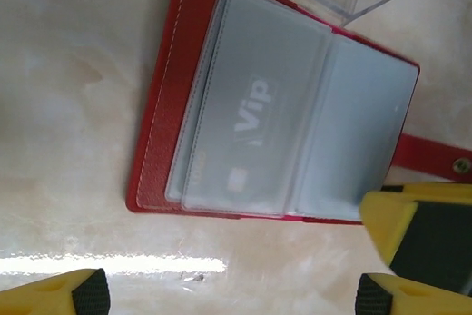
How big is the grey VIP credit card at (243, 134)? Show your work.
Real size ≈ 9.6 cm
Endpoints: (222, 211), (279, 4)
Size in pixels = sqrt((279 - 222)^2 + (211 - 4)^2) = 215 px
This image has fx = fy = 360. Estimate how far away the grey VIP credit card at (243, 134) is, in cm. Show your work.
Depth = focal length * real size / size in pixels = 360 * 9.6 / 215 = 16.1 cm
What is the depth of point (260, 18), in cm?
15.3
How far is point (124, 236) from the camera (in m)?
0.155
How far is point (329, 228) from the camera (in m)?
0.215
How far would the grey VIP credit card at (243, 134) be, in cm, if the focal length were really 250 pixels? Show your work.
Depth = focal length * real size / size in pixels = 250 * 9.6 / 215 = 11.2 cm
